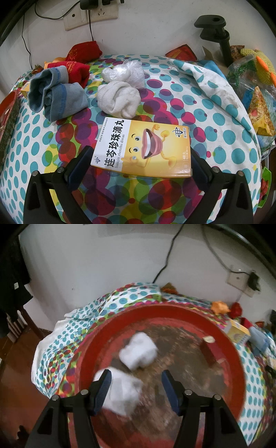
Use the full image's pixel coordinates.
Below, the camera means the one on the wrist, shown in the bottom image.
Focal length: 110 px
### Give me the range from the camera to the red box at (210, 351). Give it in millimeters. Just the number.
176

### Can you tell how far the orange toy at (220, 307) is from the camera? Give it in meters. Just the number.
0.261

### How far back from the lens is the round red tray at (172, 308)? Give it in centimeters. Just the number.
24.9

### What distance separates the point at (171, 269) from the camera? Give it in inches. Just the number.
12.0

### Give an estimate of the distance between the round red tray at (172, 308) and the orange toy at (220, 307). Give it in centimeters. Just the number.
20.1

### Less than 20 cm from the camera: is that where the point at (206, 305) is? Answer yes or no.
no

